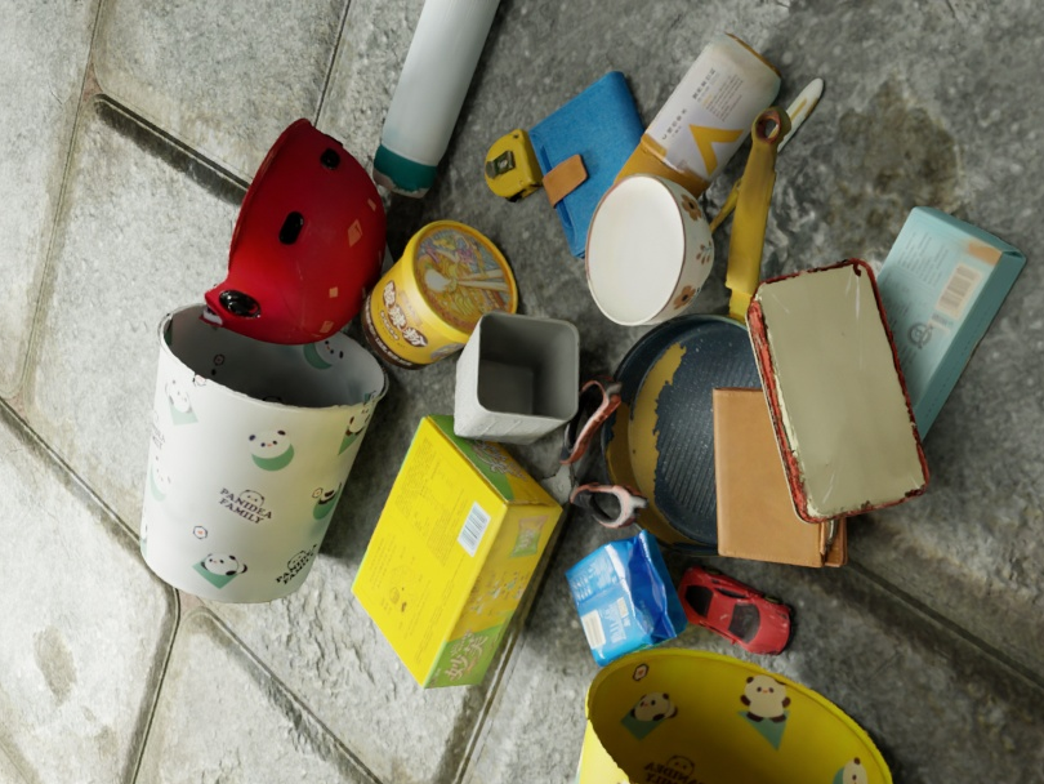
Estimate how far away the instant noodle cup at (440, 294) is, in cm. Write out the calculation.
Edges: (366, 339), (499, 249)
Real size ≈ 15.3 cm
Size in pixels = √((499 − 366)² + (339 − 249)²) = 161 px
Focal length ≈ 1180 px
Distance = focal length × real size ÷ size in pixels = 1180 × 15.3 ÷ 161 = 112.1 cm
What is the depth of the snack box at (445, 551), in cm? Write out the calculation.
Edges: (504, 447), (405, 667)
Real size ≈ 22.6 cm
Size in pixels = √((504 − 405)² + (667 − 447)²) = 241 px
Distance = focal length × real size ÷ size in pixels = 1180 × 22.6 ÷ 241 = 110.7 cm
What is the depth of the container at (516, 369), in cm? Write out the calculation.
Edges: (515, 313), (515, 444)
Real size ≈ 11.6 cm
Size in pixels = 444 − 313 = 131 px
Distance = focal length × real size ÷ size in pixels = 1180 × 11.6 ÷ 131 = 104.5 cm
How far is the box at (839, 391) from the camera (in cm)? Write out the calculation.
Edges: (804, 270), (867, 511)
Real size ≈ 16.9 cm
Size in pixels = √((867 − 804)² + (511 − 270)²) = 249 px
Distance = focal length × real size ÷ size in pixels = 1180 × 16.9 ÷ 249 = 80.1 cm
